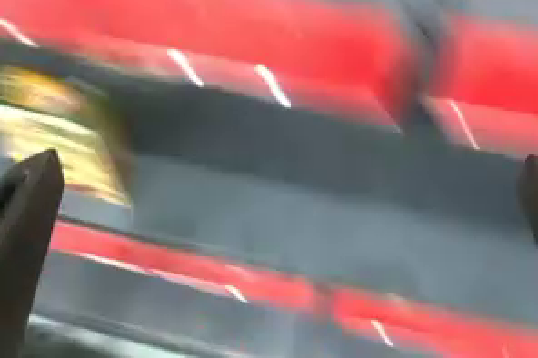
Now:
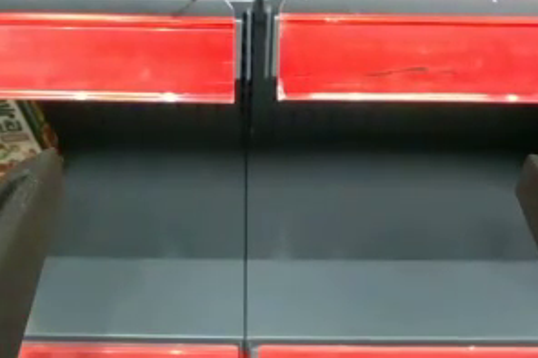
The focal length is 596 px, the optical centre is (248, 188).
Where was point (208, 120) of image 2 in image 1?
hidden
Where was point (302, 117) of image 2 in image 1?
hidden
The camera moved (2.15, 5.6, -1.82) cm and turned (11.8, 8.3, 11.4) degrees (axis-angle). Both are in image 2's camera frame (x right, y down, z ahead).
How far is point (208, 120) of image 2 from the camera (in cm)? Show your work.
In image 1: hidden, so can't triangulate
Estimated depth ≈ 78.0 cm
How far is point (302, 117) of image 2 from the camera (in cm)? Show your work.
In image 1: hidden, so can't triangulate
Estimated depth ≈ 78.3 cm
